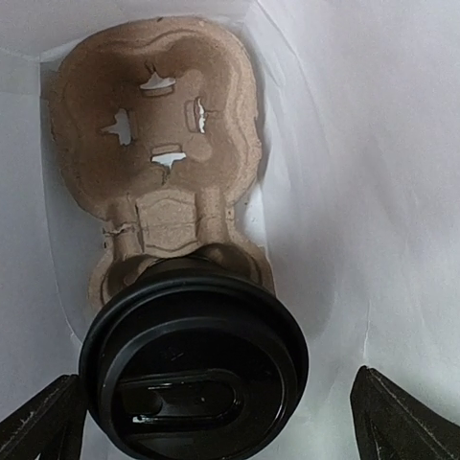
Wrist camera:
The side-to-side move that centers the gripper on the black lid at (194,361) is 0.008 metres left.
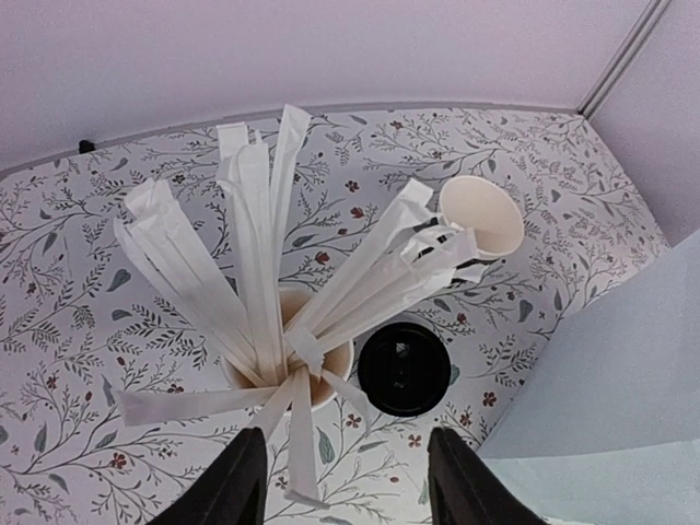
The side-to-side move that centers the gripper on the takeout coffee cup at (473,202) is 0.125 metres right.
